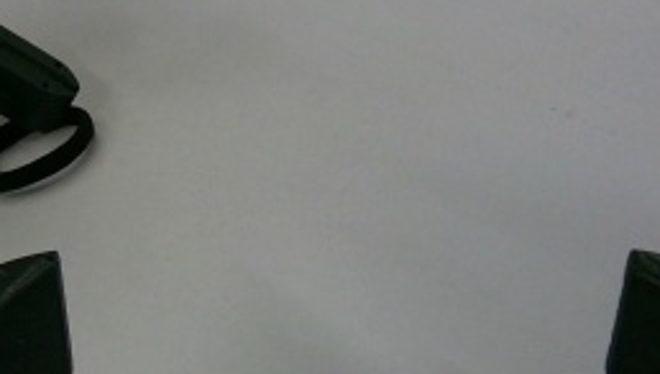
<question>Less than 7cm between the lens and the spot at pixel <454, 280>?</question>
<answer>No.</answer>
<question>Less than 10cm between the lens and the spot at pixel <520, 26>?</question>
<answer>No.</answer>
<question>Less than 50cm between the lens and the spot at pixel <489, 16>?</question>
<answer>Yes.</answer>
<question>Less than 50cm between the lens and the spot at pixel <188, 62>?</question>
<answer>Yes.</answer>
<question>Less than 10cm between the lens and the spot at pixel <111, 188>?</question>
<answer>No.</answer>
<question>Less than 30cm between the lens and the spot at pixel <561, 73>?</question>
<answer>Yes.</answer>
